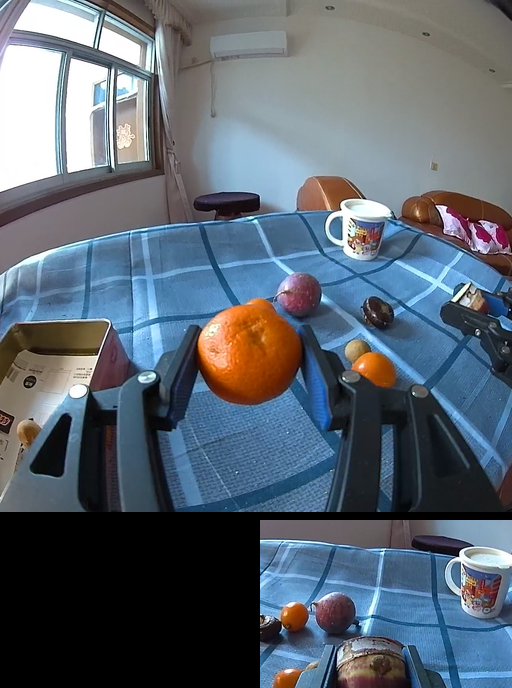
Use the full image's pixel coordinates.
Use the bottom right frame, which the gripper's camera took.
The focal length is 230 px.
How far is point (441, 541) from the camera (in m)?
2.03
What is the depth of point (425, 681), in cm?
8.3
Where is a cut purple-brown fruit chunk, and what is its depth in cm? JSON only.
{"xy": [371, 683], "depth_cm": 8.7}
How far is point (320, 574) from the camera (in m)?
0.43
